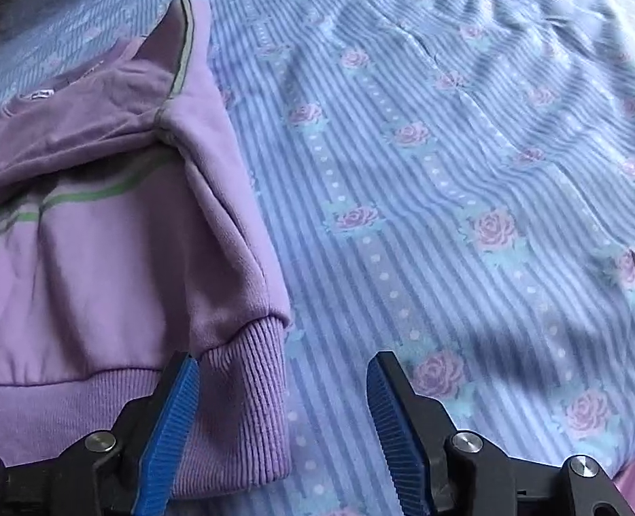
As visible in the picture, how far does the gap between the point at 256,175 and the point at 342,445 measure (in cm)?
14.9

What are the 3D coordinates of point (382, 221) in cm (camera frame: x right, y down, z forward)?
(3.0, -1.7, 19.0)

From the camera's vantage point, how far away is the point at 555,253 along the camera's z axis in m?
0.16

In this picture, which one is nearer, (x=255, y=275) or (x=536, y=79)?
(x=255, y=275)

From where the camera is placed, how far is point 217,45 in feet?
1.08

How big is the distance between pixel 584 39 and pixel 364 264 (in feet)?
0.95

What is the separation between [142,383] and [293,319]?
0.227ft

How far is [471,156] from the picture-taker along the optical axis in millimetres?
215

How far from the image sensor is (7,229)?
231mm

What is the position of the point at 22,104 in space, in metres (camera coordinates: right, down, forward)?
(-0.304, -0.160, 0.335)

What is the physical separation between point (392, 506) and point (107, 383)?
127mm

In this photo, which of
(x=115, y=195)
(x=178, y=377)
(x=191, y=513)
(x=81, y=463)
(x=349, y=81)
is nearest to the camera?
(x=81, y=463)

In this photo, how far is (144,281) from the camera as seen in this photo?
187 millimetres

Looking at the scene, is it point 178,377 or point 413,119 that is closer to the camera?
point 178,377

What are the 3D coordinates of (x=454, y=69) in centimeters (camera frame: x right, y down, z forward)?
(9.9, -13.2, 26.5)

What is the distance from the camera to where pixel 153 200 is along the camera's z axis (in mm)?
214

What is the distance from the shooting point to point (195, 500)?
136 millimetres

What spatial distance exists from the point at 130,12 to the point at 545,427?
609 mm

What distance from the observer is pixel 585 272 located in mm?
155

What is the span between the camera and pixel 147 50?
29.4 centimetres

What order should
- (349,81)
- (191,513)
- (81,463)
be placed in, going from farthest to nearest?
(349,81) → (191,513) → (81,463)

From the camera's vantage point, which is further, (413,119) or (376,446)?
(413,119)

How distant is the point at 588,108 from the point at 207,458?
286 millimetres
